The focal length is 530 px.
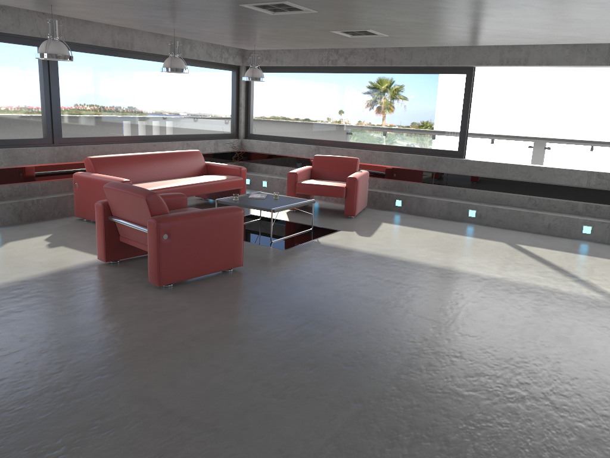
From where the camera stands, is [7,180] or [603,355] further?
[7,180]

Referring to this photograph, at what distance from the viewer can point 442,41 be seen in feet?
23.4

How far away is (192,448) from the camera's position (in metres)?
2.66

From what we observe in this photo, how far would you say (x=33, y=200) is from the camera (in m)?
7.20

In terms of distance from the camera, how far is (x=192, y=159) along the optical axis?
8.93 metres

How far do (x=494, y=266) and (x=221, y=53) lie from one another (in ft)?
22.5

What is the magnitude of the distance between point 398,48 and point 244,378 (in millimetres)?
7303

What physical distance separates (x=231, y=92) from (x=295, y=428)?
910 centimetres

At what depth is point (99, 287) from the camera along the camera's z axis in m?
4.85

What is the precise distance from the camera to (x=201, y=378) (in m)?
3.34

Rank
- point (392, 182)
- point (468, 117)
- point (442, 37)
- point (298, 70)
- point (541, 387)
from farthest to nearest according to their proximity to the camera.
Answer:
point (298, 70), point (392, 182), point (468, 117), point (442, 37), point (541, 387)

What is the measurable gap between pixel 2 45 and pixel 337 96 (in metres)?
5.56

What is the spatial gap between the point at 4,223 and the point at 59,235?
96 centimetres

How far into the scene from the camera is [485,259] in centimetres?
639

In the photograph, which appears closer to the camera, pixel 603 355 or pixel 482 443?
pixel 482 443

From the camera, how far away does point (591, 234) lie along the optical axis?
25.1ft

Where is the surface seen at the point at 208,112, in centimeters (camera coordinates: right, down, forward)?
(-192, -231, 1046)

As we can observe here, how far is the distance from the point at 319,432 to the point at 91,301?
2577 mm

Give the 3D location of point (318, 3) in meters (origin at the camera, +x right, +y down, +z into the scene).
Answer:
(0.13, -2.10, 4.94)

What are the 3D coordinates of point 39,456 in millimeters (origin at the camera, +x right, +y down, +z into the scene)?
(-1282, 1098, 2551)

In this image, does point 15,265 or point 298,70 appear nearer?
point 15,265

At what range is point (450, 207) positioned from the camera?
8678 millimetres

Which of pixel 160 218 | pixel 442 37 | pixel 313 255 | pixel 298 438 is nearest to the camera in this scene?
pixel 298 438
